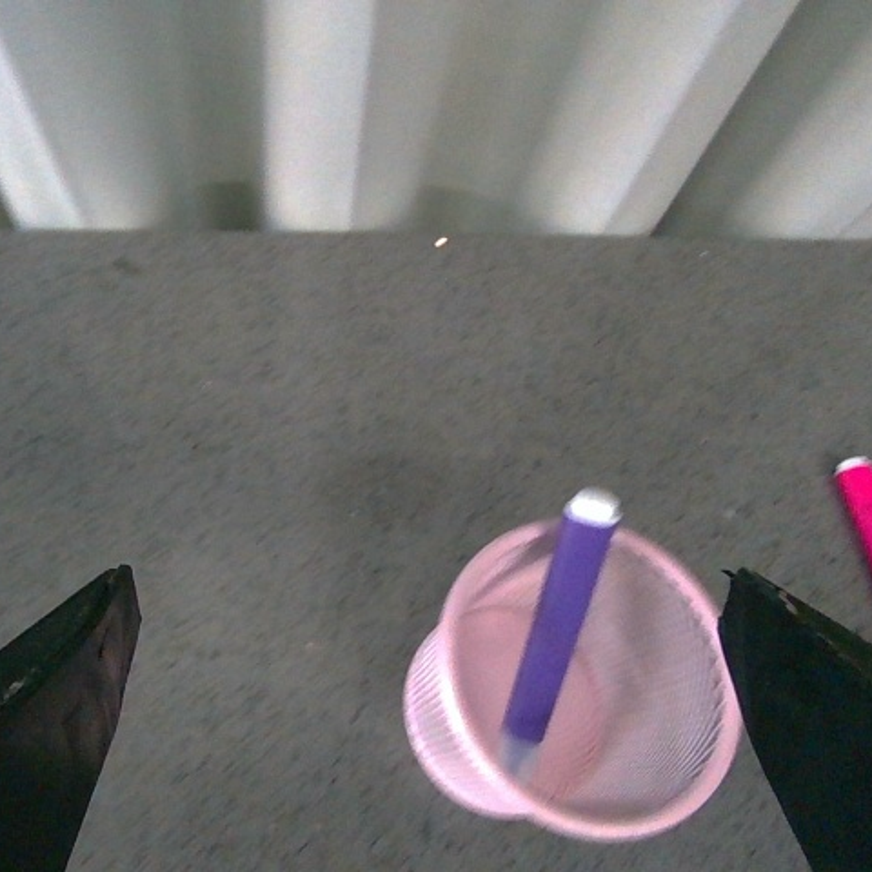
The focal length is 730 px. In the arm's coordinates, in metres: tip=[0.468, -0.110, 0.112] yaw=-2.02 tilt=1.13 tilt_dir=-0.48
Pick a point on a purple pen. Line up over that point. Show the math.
Purple pen: pixel (589, 522)
Spot straight below the gripper: (329, 815)
Gap right in the image ≈ 0.065 m
Gap up in the image ≈ 0.061 m
Image right, in the arm's axes = (cos(yaw), sin(yaw)) = (cos(-2.02), sin(-2.02)) = (-0.434, -0.901)
Image up, in the arm's axes = (-sin(yaw), cos(yaw)) = (0.901, -0.434)
Move = gap right × image right + gap up × image up = 0.065 × (-0.434, -0.901) + 0.061 × (0.901, -0.434) = (0.027, -0.085) m
Goal = tip + move = (0.468, -0.110) + (0.027, -0.085) = (0.495, -0.195) m
Length of the move = √(0.027² + (-0.085)²) = 0.089 m
Lined up before the move (within 0.02 m)? 0.089 ≥ 0.02, so no
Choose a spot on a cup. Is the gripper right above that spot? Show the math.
Cup: pixel (642, 736)
Spot straight below the gripper: (329, 815)
Gap right in the image ≈ 0.101 m
Gap up in the image ≈ 0.019 m
Image right, in the arm's axes = (cos(yaw), sin(yaw)) = (cos(-2.02), sin(-2.02)) = (-0.434, -0.901)
Image up, in the arm's axes = (-sin(yaw), cos(yaw)) = (0.901, -0.434)
Move = gap right × image right + gap up × image up = 0.101 × (-0.434, -0.901) + 0.019 × (0.901, -0.434) = (-0.027, -0.099) m
Goal = tip + move = (0.468, -0.110) + (-0.027, -0.099) = (0.441, -0.209) m
Length of the move = √((-0.027)² + (-0.099)²) = 0.103 m
Lined up (within 0.02 m)? 0.103 ≥ 0.02, so no
